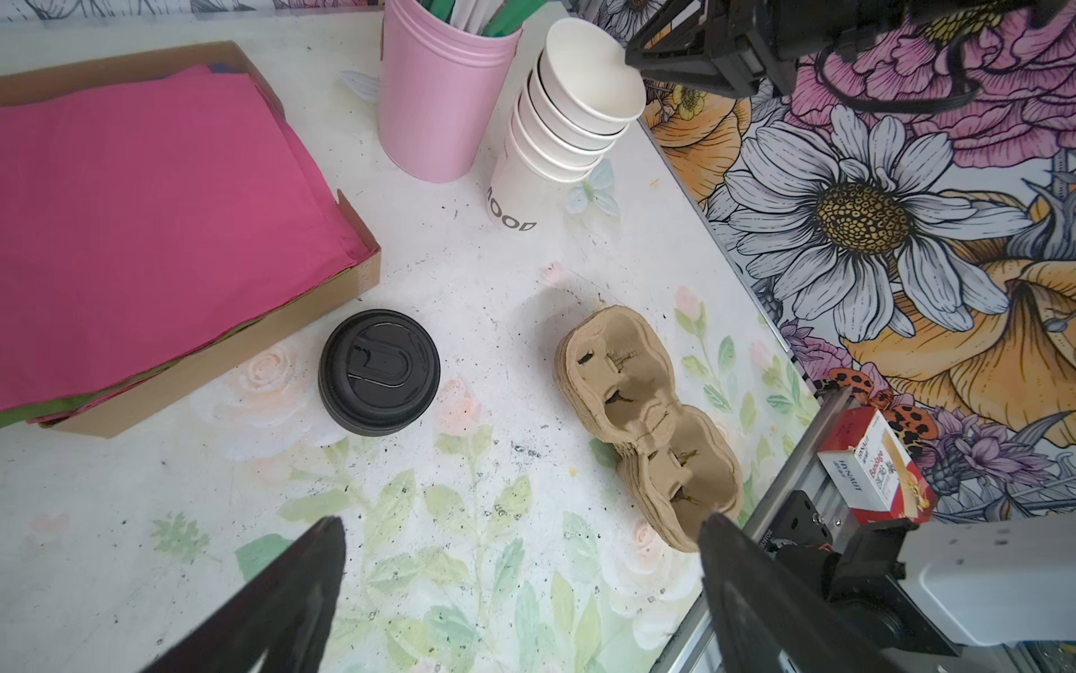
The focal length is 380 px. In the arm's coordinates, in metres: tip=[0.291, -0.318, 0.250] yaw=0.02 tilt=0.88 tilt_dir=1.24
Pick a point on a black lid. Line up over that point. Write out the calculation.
Black lid: at (379, 372)
Going straight down, the gripper lands at: (413, 491)
Gap right in the image ~ -0.037 m
Gap up in the image ~ 0.081 m
Image right, in the arm's axes = (cos(yaw), sin(yaw)) = (cos(0.02), sin(0.02)) = (1.000, 0.020)
Image up, in the arm's axes = (-sin(yaw), cos(yaw)) = (-0.020, 1.000)
Move = gap right * image right + gap up * image up = -0.037 * (1.000, 0.020) + 0.081 * (-0.020, 1.000) = (-0.039, 0.080) m
Target = tip + move = (0.291, -0.318) + (-0.039, 0.080) = (0.252, -0.238) m
Length of the move = sqrt((-0.039)**2 + 0.080**2) = 0.089 m
Already lined up (within 0.02 m)? 0.089 >= 0.02, so no
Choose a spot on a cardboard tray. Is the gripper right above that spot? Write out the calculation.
Cardboard tray: at (114, 73)
Going straight down, the gripper lands at: (413, 491)
Gap right in the image ~ -0.240 m
Gap up in the image ~ 0.271 m
Image right, in the arm's axes = (cos(yaw), sin(yaw)) = (cos(0.02), sin(0.02)) = (1.000, 0.020)
Image up, in the arm's axes = (-sin(yaw), cos(yaw)) = (-0.020, 1.000)
Move = gap right * image right + gap up * image up = -0.240 * (1.000, 0.020) + 0.271 * (-0.020, 1.000) = (-0.245, 0.266) m
Target = tip + move = (0.291, -0.318) + (-0.245, 0.266) = (0.046, -0.052) m
Length of the move = sqrt((-0.245)**2 + 0.266**2) = 0.362 m
Lined up (within 0.02 m)? 0.362 >= 0.02, so no
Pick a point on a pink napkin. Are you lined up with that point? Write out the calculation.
Pink napkin: at (174, 222)
Going straight down, the gripper lands at: (413, 491)
Gap right in the image ~ -0.183 m
Gap up in the image ~ 0.170 m
Image right, in the arm's axes = (cos(yaw), sin(yaw)) = (cos(0.02), sin(0.02)) = (1.000, 0.020)
Image up, in the arm's axes = (-sin(yaw), cos(yaw)) = (-0.020, 1.000)
Move = gap right * image right + gap up * image up = -0.183 * (1.000, 0.020) + 0.170 * (-0.020, 1.000) = (-0.186, 0.166) m
Target = tip + move = (0.291, -0.318) + (-0.186, 0.166) = (0.105, -0.152) m
Length of the move = sqrt((-0.186)**2 + 0.166**2) = 0.249 m
Lined up (within 0.02 m)? 0.249 >= 0.02, so no
